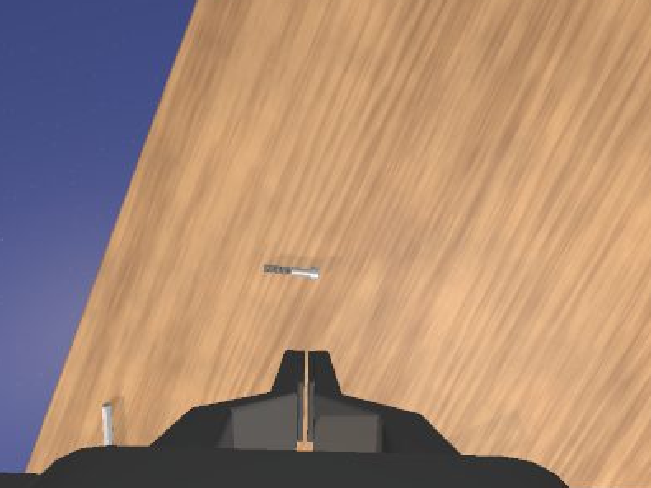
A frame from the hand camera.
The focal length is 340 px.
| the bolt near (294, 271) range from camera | 24.4 cm. |
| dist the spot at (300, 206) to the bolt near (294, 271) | 4.7 cm. |
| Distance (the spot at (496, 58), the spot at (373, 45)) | 8.5 cm. |
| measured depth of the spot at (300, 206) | 24.5 cm. |
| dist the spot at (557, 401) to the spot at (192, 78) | 36.6 cm. |
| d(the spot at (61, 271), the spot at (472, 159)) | 140.5 cm. |
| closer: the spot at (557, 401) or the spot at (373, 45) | The spot at (373, 45). |
